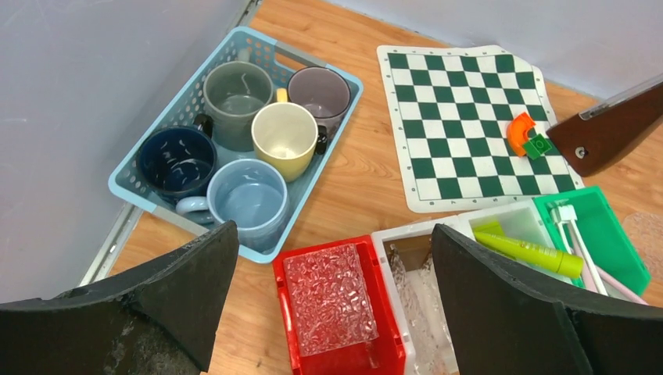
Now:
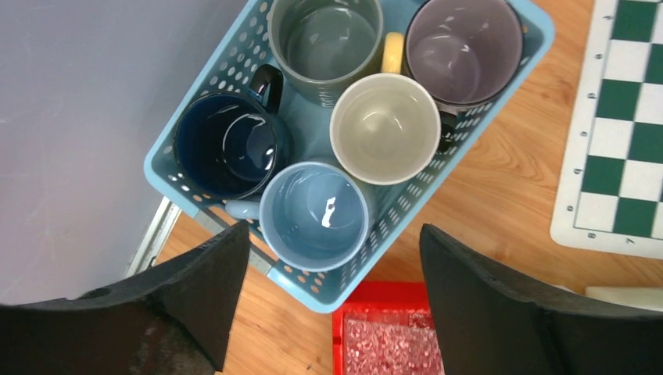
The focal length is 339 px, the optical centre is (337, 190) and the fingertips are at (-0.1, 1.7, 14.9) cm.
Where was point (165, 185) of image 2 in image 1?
[127, 192]
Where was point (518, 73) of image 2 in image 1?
[351, 103]
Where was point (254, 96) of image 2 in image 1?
[196, 128]
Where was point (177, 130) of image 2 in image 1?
[141, 149]
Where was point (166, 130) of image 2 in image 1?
[129, 154]
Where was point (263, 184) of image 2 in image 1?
[207, 179]
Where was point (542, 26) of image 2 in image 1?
[357, 83]
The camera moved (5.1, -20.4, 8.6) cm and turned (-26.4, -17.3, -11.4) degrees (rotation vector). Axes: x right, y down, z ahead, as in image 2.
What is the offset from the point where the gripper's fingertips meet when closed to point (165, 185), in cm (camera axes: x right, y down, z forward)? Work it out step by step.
Same point in image 1: (127, 192)
Lens distortion: small
Corrected for the turn = (127, 192) rotated by (26.4, 17.3, 11.4) degrees = (252, 1)
Parallax in y = 1 − 185 = -184 px
Pixels from centre = 1 − 190 = -189 px
Depth = (focal length × move down − pixels from centre × move ahead) / parallax = (339 × (-20.4) − (-189) × 8.6) / (-184) = (-6915.6 − (-1625.4)) / (-184) = -5290.2 / (-184) = 28.8 cm
Right of the camera = (x − centre x) × depth / focal length = (165 − 337) × 28.8 / 339 = -14.6 cm
Down from the camera = (y − centre y) × depth / focal length = (185 − 190) × 28.8 / 339 = -0.4 cm
Offset = (right, down, depth) − fingertips = (-14.6, -0.4, 28.8) − (-0.1, 1.7, 14.9) = (-14.5, -2.1, 13.9) cm
Between the fingers? no
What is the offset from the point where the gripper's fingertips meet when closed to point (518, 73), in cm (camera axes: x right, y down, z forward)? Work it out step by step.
Same point in image 1: (351, 103)
Lens distortion: small
Corrected for the turn = (351, 103) rotated by (26.4, 17.3, 11.4) degrees = (524, -101)
Parallax in y = -101 − 73 = -174 px
Pixels from centre = -101 − 190 = -291 px
Depth = (focal length × move down − pixels from centre × move ahead) / parallax = (339 × (-20.4) − (-291) × 8.6) / (-174) = (-6915.6 − (-2502.6)) / (-174) = -4413 / (-174) = 25.4 cm
Right of the camera ≈ 13.7 cm
Down from the camera ≈ -8.9 cm
Offset = (right, down, depth) − fingertips = (13.7, -8.9, 25.4) − (-0.1, 1.7, 14.9) = (13.8, -10.6, 10.5) cm
Between the fingers? no
